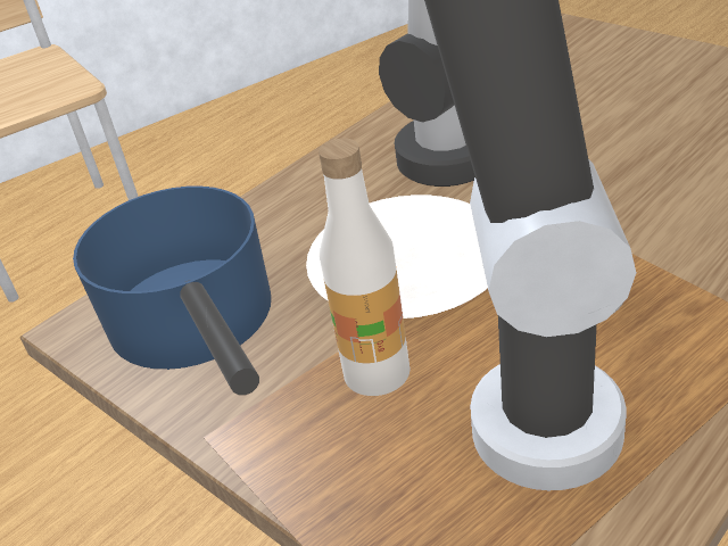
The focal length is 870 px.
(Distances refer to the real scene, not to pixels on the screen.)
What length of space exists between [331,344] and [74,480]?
1.18 metres

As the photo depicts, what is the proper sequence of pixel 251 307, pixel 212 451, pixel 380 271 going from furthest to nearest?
pixel 251 307 > pixel 212 451 > pixel 380 271

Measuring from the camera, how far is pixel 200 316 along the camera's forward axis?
70.8 centimetres

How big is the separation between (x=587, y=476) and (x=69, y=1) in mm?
2497

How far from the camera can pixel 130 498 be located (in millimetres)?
1740

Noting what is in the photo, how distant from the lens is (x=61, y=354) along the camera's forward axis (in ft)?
2.82

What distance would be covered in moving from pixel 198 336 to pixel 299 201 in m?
0.27

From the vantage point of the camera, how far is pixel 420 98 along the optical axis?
37.35 inches

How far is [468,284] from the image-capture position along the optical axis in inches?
33.06

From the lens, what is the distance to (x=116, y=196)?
8.747 feet

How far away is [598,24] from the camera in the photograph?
1303 millimetres

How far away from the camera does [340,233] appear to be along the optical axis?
0.66m

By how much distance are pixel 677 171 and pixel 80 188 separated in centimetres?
215.7

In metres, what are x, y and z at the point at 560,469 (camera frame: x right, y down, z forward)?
(0.145, 0.145, 0.633)

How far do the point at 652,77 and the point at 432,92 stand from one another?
38.9 centimetres

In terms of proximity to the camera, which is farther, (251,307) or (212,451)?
(251,307)

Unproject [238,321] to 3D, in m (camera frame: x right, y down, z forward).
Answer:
(-0.118, 0.045, 0.819)

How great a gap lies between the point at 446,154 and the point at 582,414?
431 mm

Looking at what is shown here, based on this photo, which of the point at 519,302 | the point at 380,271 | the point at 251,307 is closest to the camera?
the point at 519,302

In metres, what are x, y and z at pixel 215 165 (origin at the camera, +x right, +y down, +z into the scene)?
(-0.463, -0.336, 2.737)

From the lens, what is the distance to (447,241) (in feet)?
2.99

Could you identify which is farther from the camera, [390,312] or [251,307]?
[251,307]
